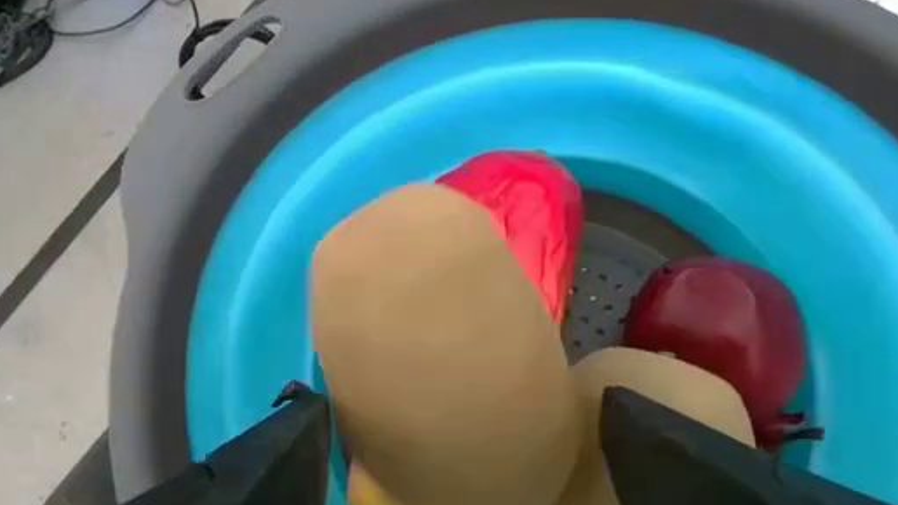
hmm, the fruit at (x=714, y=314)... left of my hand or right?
right
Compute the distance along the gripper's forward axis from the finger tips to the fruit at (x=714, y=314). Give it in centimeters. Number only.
3.7
